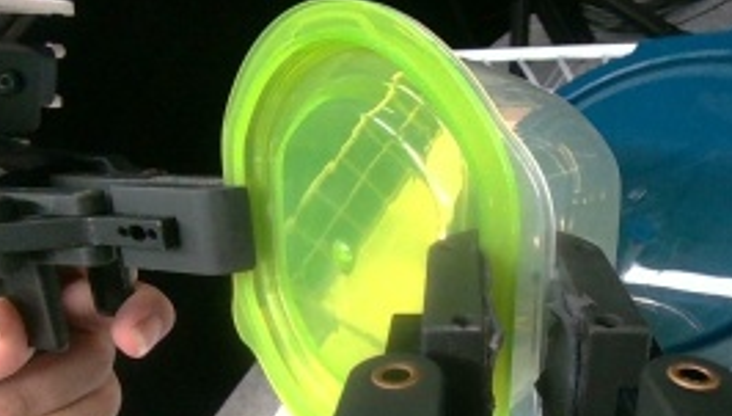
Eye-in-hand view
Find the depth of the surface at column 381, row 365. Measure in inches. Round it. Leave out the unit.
3

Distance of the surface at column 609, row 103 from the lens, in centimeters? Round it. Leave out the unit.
22

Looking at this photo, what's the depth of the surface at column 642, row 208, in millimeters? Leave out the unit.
194

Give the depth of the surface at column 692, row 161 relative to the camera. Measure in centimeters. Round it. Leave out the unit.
19

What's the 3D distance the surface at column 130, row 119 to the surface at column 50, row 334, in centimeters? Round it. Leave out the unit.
98

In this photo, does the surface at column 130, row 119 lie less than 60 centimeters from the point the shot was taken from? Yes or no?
No.

